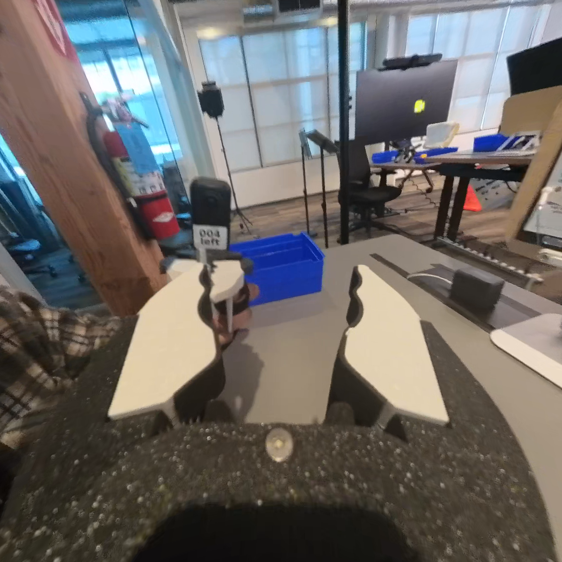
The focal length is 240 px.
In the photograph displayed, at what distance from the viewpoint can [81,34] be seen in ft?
10.012

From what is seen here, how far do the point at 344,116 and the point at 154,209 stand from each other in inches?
40.35

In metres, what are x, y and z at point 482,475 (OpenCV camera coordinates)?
(0.042, 0.040, 0.049)

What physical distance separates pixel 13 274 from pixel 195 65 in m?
4.182

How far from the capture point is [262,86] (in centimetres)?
432.6

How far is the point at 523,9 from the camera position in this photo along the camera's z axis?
15.039 ft

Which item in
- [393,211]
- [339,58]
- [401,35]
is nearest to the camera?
[339,58]

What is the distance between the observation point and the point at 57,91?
0.524 meters

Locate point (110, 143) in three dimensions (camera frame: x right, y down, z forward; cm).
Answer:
(-44.8, -36.0, 61.8)

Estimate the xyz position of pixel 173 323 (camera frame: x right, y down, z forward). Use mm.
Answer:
(-38, 15, 83)

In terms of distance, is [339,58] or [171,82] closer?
[339,58]

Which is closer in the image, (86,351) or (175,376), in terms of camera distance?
(175,376)

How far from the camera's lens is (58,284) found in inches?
112.82

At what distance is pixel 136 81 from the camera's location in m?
3.747

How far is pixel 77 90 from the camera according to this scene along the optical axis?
581mm

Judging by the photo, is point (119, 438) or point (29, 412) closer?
point (119, 438)

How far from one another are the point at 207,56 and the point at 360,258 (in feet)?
16.777

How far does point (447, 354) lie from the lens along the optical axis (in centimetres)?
7.5

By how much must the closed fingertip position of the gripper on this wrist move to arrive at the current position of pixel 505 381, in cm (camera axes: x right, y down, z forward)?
(32.6, 15.6, 19.8)

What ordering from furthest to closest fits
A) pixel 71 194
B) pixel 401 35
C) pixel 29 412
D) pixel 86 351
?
1. pixel 401 35
2. pixel 71 194
3. pixel 86 351
4. pixel 29 412

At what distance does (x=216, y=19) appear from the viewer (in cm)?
365.3

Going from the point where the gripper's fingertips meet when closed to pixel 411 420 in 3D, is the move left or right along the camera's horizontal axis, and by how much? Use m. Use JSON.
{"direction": "right", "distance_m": 0.032}

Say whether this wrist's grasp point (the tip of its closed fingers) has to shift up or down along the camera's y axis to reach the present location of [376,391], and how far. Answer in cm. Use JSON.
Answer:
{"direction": "down", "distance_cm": 3.9}

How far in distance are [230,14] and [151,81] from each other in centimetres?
159.0

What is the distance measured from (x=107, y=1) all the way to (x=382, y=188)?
385.2 cm

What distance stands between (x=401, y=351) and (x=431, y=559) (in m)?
0.046

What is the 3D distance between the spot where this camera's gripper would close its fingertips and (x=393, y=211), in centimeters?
381.2
